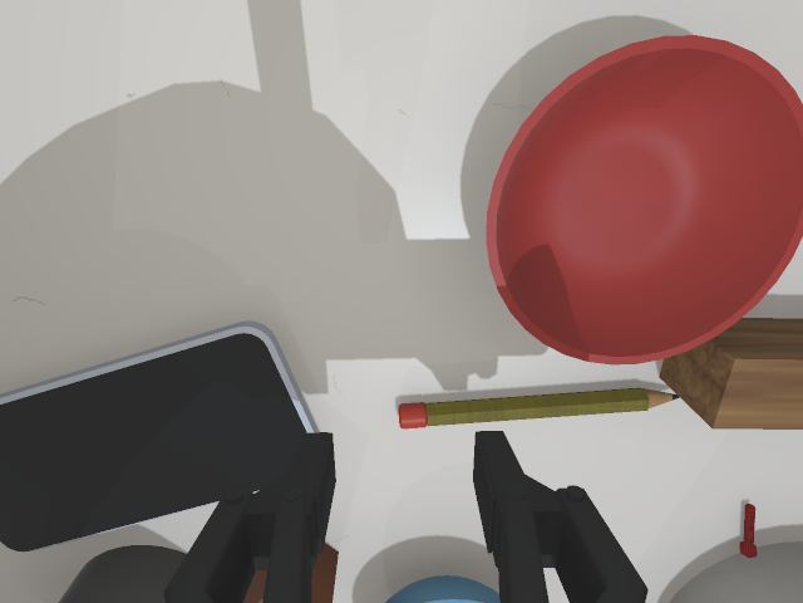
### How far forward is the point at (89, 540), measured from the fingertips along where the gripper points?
3.7 centimeters

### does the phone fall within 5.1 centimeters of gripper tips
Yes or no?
no

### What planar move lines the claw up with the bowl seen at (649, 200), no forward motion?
8.3 centimeters to the right, 7.9 centimeters up

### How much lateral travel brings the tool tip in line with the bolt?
16.0 centimeters to the right

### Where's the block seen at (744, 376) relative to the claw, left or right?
right

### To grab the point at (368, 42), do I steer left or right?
left

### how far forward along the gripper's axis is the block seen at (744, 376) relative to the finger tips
0.5 centimeters

